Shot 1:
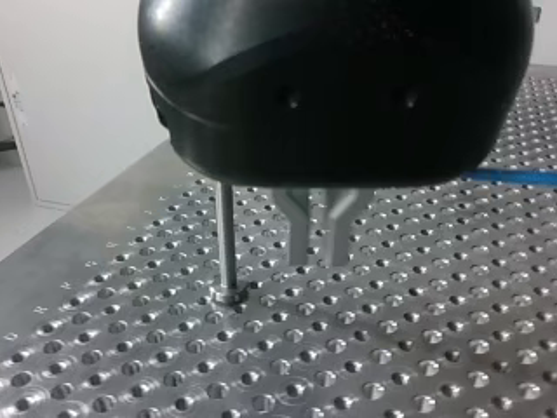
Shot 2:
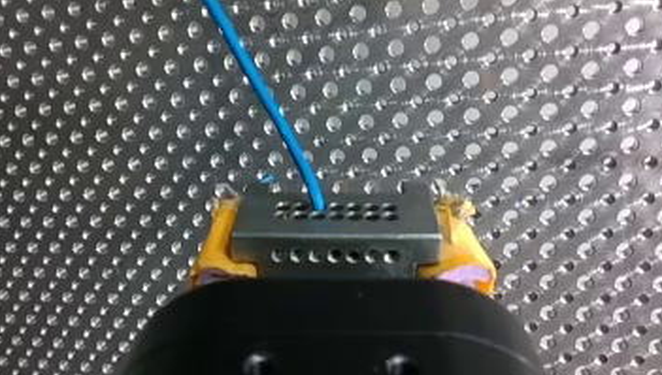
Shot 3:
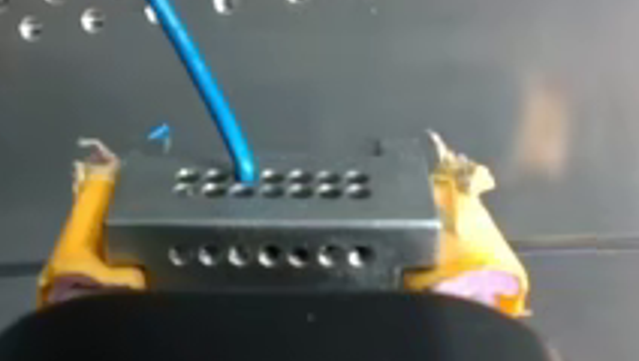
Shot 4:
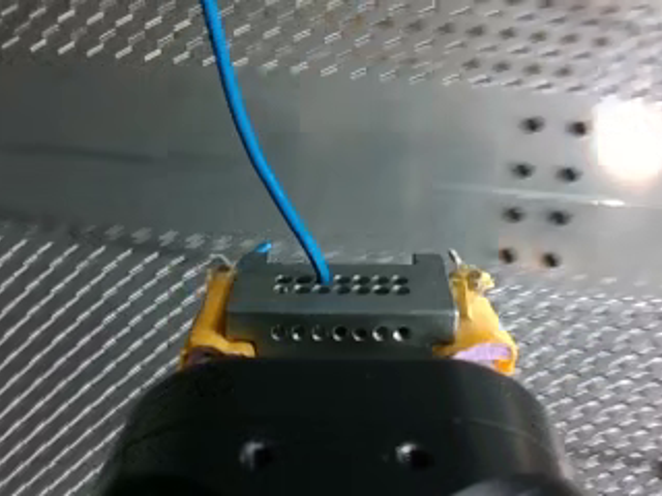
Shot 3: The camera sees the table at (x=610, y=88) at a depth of 8.5 inches.
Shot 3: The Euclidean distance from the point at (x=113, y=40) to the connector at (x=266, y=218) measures 5.8 inches.
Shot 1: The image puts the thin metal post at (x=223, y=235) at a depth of 9.8 inches.
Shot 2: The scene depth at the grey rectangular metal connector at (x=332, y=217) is 4.8 inches.
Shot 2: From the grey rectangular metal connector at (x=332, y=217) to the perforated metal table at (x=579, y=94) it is 8.8 inches.
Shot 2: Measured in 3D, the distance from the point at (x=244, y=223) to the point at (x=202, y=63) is 9.8 inches.
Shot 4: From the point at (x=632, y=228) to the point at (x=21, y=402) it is 18.9 inches.
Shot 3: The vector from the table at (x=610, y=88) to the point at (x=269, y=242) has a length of 5.0 inches.
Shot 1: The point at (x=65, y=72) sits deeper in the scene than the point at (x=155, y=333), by 46.7 inches.
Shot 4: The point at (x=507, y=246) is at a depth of 17.1 inches.
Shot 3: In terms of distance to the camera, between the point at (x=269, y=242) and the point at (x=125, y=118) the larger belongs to the point at (x=125, y=118).
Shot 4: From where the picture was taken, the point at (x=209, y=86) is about 16.7 inches away.
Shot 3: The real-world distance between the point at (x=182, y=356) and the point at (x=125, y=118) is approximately 6.9 inches.
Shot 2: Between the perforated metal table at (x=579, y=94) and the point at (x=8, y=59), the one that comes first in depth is the perforated metal table at (x=579, y=94).
